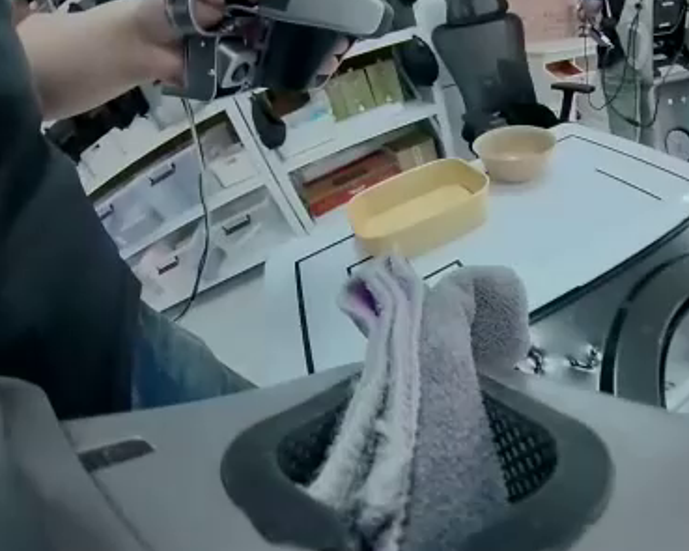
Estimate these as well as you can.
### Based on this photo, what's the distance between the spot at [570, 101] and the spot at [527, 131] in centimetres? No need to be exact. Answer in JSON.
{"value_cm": 120}

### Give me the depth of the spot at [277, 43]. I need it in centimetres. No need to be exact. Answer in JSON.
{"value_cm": 16}

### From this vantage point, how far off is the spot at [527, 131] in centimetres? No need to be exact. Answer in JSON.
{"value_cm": 33}

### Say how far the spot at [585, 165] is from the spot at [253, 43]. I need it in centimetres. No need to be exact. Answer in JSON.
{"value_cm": 44}

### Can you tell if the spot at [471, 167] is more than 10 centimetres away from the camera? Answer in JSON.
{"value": true}

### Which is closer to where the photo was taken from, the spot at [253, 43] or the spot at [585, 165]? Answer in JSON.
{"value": "spot at [253, 43]"}

